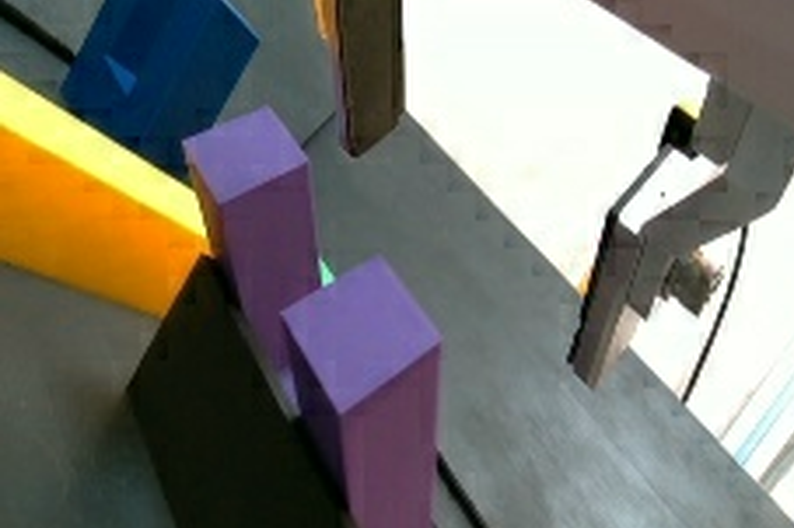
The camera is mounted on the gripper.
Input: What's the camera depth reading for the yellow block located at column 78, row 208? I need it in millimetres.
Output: 201 millimeters, roughly.
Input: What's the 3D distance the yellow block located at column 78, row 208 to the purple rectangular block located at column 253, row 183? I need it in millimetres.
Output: It's about 85 millimeters.
